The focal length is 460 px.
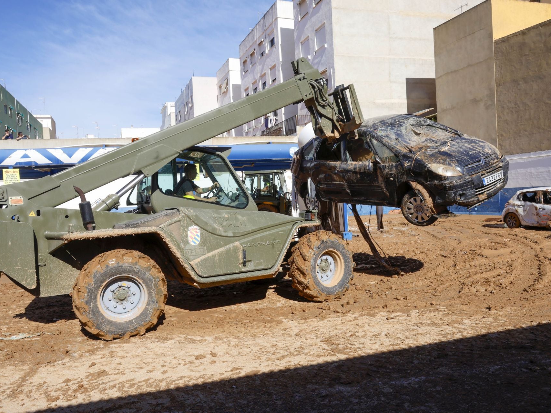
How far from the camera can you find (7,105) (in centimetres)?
5230

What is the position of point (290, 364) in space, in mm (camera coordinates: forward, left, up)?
(4400, -137, -1496)

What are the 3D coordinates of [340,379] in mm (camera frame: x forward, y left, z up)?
(4000, -555, -1489)

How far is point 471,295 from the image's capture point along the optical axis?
6919 mm

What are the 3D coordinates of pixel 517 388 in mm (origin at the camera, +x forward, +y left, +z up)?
(3687, -1913, -1435)

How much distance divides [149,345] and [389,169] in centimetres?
431

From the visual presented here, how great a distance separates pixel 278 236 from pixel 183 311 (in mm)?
1805

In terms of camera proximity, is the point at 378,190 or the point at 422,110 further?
the point at 422,110

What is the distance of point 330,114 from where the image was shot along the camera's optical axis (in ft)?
24.2

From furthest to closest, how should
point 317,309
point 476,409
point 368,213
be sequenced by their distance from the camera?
1. point 368,213
2. point 317,309
3. point 476,409

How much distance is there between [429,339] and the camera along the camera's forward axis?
4983mm

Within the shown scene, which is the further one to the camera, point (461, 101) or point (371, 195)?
point (461, 101)

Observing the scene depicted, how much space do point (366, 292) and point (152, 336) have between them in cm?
351

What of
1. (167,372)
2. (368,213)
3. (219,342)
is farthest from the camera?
(368,213)

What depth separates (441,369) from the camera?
4137 mm

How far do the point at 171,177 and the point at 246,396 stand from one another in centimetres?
358

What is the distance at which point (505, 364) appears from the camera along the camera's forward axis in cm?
419

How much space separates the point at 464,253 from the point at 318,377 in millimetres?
7335

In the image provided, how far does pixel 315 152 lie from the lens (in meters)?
8.60

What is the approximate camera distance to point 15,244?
5.17 m

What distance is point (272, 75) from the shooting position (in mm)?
39311

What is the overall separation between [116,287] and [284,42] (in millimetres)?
35520

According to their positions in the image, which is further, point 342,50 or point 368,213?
point 342,50
